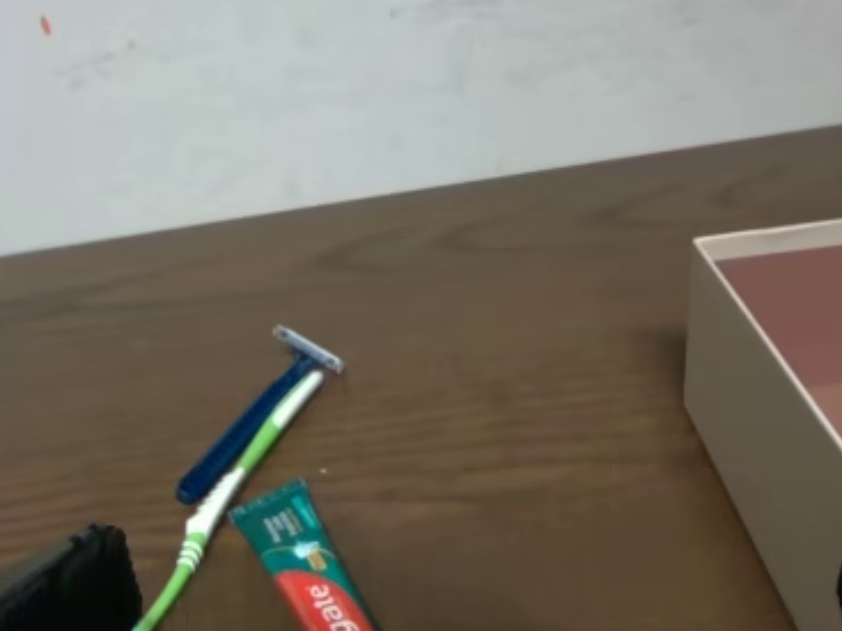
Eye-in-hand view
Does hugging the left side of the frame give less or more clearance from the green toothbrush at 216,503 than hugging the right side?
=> less
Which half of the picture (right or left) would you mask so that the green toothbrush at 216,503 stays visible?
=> right
